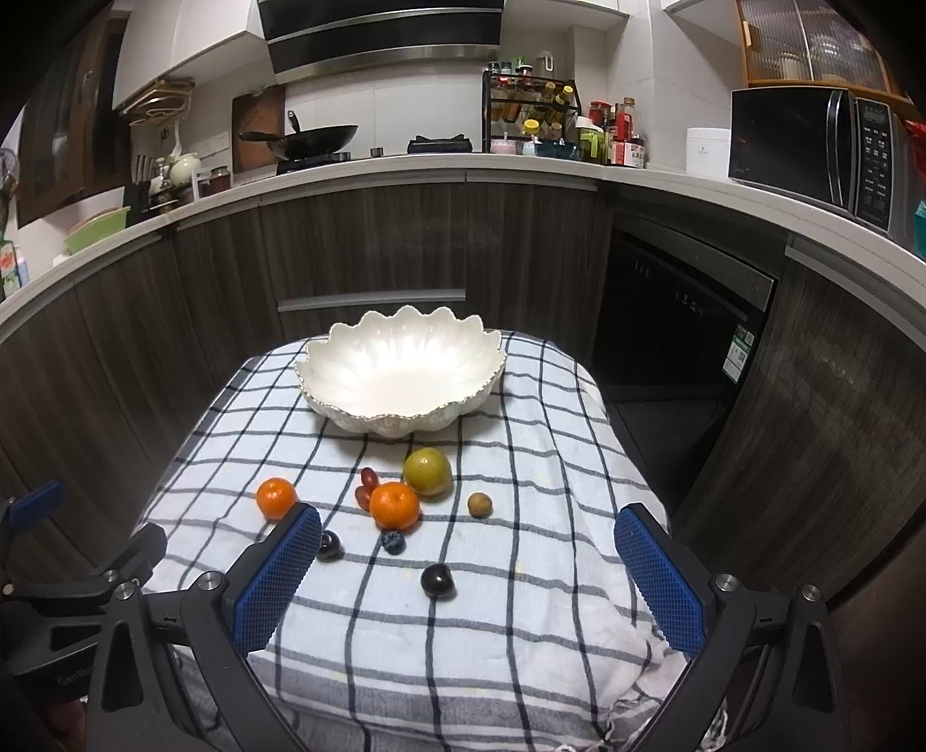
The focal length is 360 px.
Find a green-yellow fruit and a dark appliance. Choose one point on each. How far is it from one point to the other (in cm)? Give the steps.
Green-yellow fruit: pixel (426, 471), depth ~ 32.9 cm
Dark appliance: pixel (683, 309), depth ~ 56.2 cm
Offset in the image plane ~ 49.8 cm
Depth offset = 56.2 - 32.9 = 23.3 cm
Straight-line distance = sqrt(offset in the image plane**2 + depth offset**2) = sqrt(49.8**2 + 23.3**2) = 55.0 cm
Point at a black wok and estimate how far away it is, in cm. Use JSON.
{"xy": [316, 142], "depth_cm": 83.6}
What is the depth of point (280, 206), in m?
0.778
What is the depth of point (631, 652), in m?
0.192
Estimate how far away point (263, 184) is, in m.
0.715
